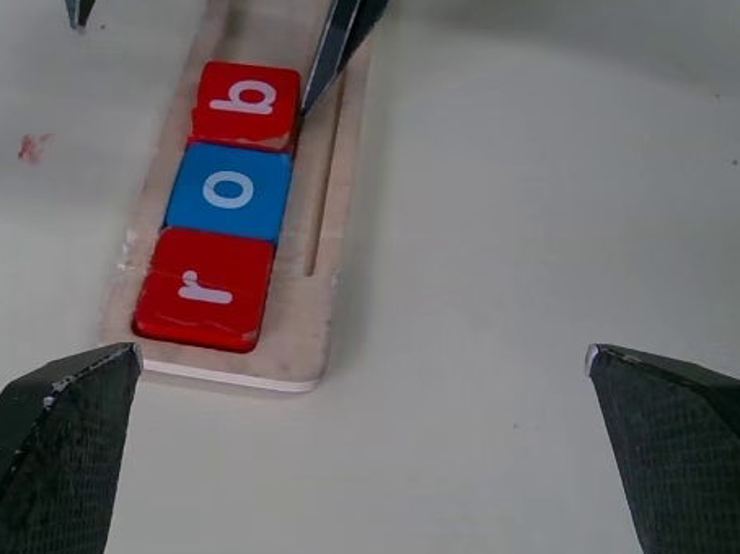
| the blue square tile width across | 1.2 in. |
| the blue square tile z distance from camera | 7.1 in. |
